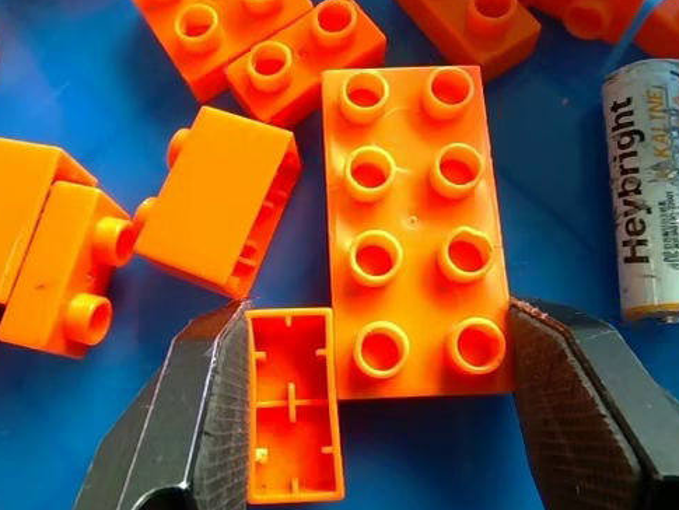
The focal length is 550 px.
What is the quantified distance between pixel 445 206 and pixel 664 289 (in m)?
0.038

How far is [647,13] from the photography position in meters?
0.122

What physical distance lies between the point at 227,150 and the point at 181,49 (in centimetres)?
3.1

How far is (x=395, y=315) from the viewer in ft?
0.316

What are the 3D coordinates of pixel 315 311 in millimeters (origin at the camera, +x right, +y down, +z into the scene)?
(-4, 10, 94)

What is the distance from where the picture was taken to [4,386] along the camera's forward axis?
10.2 centimetres

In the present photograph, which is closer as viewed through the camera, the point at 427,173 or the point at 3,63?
the point at 427,173

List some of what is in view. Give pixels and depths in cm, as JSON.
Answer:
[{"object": "small overturned brick", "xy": [291, 402], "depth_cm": 9.3}, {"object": "long eight-stud brick", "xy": [415, 229], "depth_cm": 10.0}]

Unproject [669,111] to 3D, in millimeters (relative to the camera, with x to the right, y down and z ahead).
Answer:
(60, -26, 104)

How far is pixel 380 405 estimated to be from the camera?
10.0cm

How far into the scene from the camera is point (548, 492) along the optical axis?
0.265 ft

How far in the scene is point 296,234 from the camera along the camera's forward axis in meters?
0.111

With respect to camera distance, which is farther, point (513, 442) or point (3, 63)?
point (3, 63)

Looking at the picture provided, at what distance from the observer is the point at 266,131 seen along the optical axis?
0.333ft

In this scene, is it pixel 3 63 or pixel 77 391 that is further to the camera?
pixel 3 63

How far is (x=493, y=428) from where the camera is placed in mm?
98

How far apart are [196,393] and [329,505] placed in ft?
0.134

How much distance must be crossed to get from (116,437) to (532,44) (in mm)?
106
